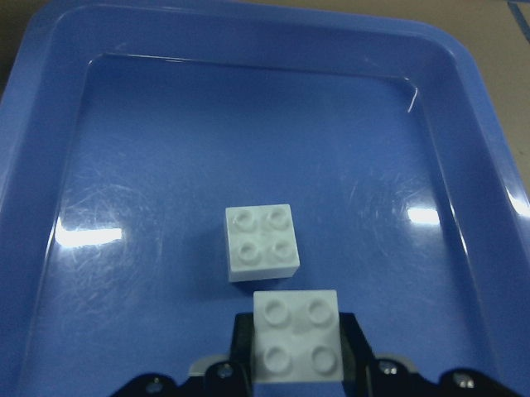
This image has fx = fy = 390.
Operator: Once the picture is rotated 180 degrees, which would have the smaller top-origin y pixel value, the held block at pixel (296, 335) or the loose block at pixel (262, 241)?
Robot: the held block
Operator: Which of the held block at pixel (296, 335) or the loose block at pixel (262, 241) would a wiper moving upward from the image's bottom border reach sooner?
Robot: the held block
